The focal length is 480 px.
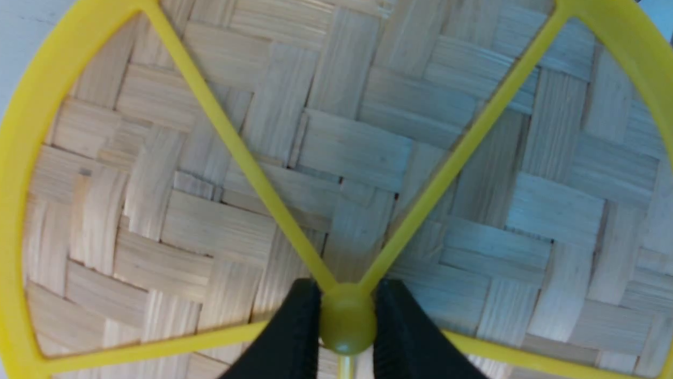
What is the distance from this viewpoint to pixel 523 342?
0.12 metres

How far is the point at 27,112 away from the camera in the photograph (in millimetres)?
126

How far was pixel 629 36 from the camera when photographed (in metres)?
0.12

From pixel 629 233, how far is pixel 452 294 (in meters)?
0.05

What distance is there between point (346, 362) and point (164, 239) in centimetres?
5.5

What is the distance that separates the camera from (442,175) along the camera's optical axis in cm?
12.5

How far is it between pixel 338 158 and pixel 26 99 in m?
0.08

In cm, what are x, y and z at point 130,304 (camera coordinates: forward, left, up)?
(12.5, 5.3, -2.9)

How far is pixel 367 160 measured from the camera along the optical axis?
124 mm

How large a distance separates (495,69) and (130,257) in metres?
0.10

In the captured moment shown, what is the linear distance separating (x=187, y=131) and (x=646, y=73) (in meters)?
0.12

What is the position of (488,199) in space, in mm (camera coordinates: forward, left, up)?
(125, -39, -3)

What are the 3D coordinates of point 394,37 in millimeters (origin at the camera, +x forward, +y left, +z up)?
(120, -14, 37)

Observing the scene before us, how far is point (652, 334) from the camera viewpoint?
13.1 centimetres

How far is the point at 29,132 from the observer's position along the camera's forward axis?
0.13 m

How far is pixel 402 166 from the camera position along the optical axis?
124 millimetres

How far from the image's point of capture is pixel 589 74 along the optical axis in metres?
0.13

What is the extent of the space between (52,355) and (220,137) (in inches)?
3.01
